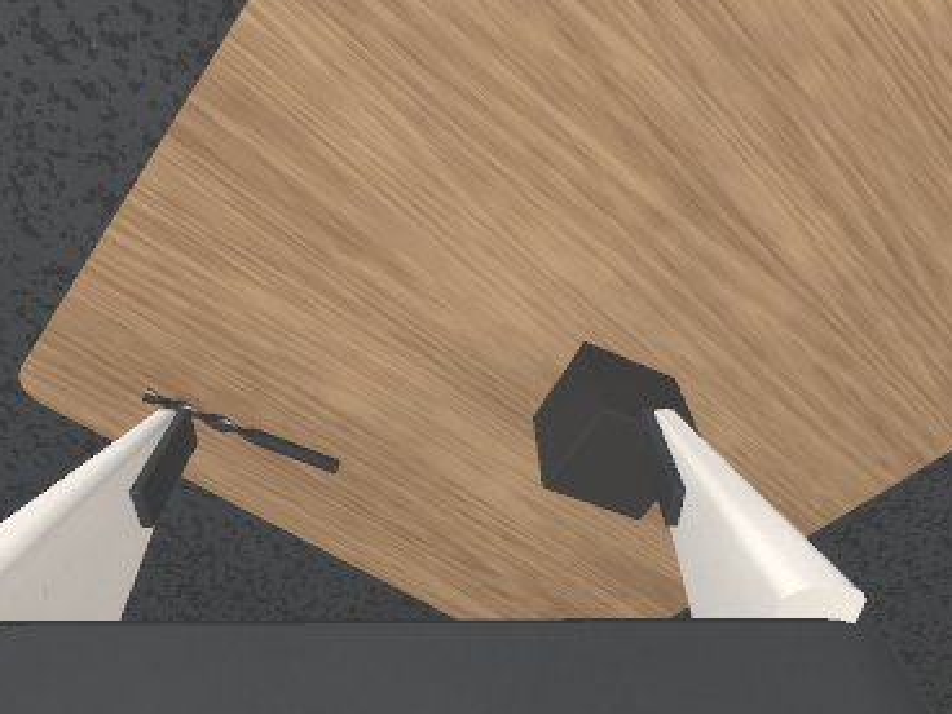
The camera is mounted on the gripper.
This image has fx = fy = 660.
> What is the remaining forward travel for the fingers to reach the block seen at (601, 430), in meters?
It's 0.070m.
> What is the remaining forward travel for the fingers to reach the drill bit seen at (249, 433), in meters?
It's 0.112m.
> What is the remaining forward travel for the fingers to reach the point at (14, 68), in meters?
It's 0.111m.
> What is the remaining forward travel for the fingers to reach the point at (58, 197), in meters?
It's 0.113m.
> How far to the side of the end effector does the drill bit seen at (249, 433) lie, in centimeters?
Best guess: 8.4cm to the left.
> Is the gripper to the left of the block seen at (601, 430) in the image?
yes
